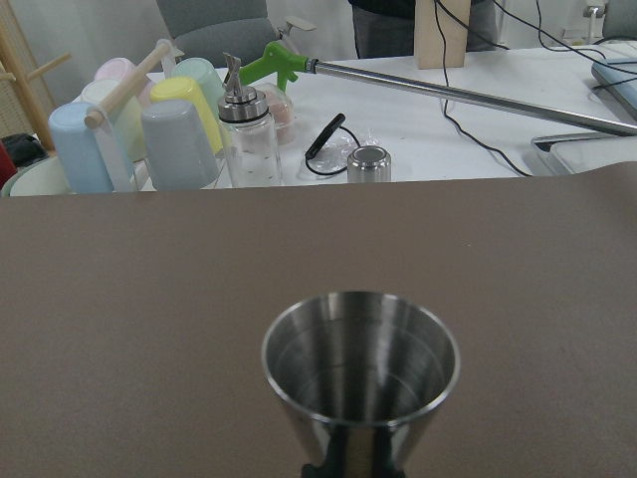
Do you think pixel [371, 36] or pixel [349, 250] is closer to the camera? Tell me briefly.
Should be pixel [349, 250].
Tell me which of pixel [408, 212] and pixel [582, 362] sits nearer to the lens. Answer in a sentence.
Pixel [582, 362] is nearer.
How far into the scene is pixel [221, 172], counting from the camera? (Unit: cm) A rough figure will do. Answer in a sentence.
The camera is 53cm from pixel [221, 172].
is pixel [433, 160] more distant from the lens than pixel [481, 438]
yes
